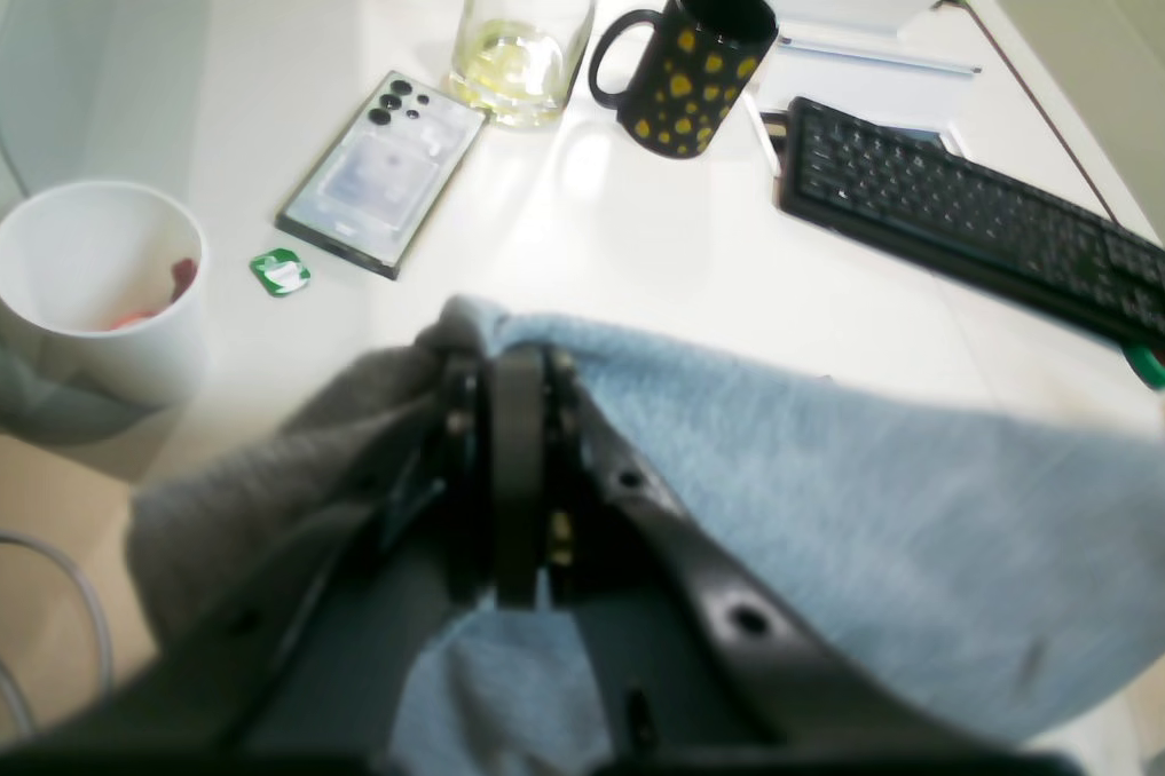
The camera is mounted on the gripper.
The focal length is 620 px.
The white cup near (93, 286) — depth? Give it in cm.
Roughly 29.2 cm
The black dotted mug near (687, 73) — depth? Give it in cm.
Roughly 43.2 cm
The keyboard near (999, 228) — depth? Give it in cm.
Roughly 52.2 cm
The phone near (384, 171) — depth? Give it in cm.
Roughly 41.6 cm
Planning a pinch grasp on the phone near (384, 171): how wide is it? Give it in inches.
Roughly 3.1 in
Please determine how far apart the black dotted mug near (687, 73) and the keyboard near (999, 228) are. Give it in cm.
Roughly 31.5 cm
